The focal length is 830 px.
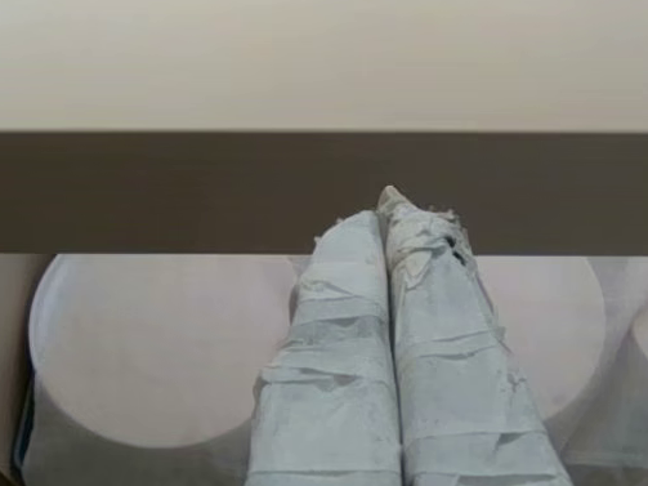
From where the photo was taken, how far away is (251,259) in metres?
0.746

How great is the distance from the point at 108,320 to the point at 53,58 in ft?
1.408

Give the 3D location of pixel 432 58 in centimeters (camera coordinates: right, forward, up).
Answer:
(4.1, 31.7, 6.9)

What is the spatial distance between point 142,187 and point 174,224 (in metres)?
0.033

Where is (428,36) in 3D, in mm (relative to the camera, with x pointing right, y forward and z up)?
(40, 323, 79)

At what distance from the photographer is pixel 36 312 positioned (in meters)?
0.708

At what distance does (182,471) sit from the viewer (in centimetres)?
66.4

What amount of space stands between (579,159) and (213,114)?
5.37 inches

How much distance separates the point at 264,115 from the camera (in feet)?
0.980

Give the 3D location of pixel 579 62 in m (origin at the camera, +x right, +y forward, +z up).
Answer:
(0.096, 0.315, 0.068)

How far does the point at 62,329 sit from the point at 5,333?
0.164ft

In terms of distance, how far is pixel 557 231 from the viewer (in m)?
0.363

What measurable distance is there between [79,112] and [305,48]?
0.088 metres

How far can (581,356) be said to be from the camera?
68.7cm

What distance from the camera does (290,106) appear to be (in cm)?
30.2

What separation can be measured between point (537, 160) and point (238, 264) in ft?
1.519

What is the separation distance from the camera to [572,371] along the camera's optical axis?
2.234ft

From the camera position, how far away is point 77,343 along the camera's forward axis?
27.52 inches
